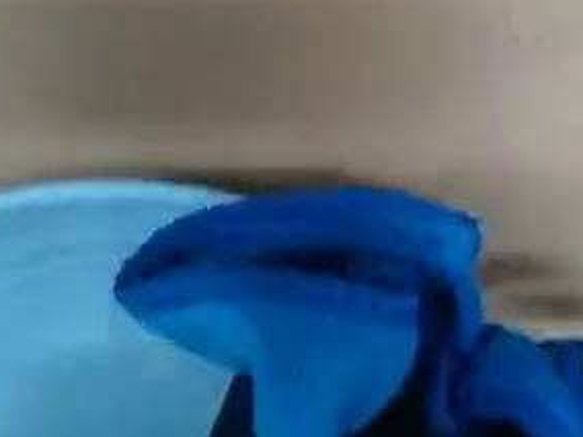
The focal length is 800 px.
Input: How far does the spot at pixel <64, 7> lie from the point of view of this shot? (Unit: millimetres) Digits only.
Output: 175
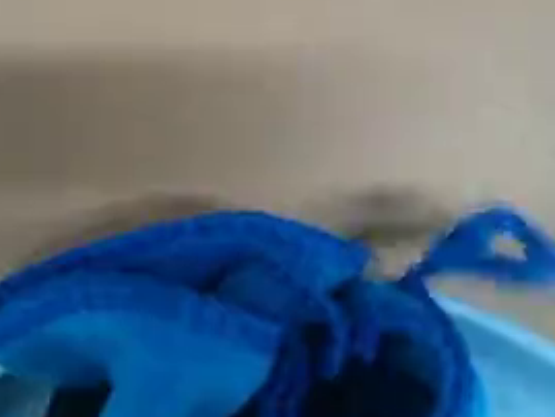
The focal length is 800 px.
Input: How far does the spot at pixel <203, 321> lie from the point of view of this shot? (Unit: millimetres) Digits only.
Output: 127
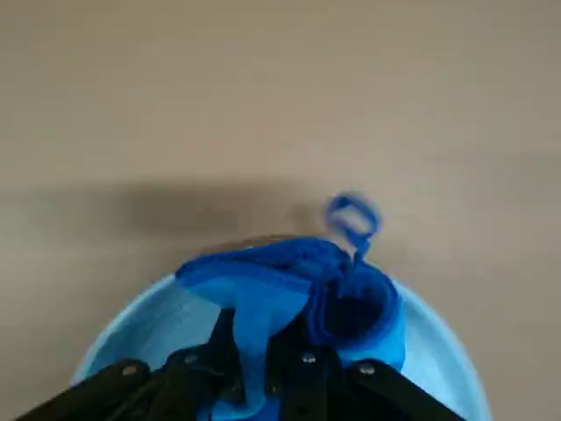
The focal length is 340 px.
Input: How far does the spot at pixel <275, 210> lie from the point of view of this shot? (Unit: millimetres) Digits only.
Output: 179
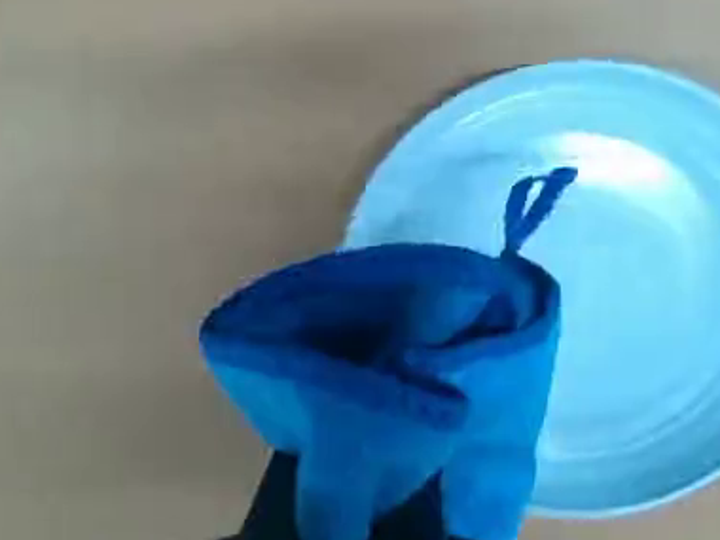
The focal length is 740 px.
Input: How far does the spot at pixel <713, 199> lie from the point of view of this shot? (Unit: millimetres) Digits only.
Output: 294
